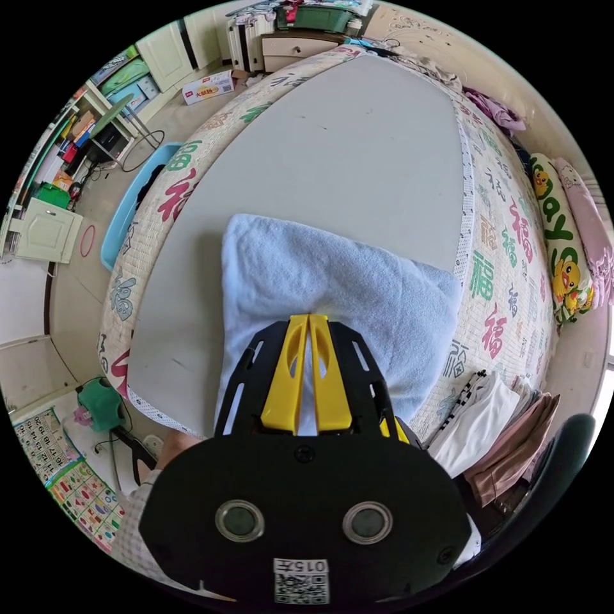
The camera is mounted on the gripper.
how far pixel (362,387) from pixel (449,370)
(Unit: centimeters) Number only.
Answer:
32.4
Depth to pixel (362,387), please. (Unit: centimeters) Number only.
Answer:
7.3
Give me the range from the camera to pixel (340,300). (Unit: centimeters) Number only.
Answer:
15.8
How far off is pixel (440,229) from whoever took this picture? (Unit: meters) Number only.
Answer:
0.239
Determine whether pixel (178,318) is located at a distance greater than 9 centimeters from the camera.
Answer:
Yes.
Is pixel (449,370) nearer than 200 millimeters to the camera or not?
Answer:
No.
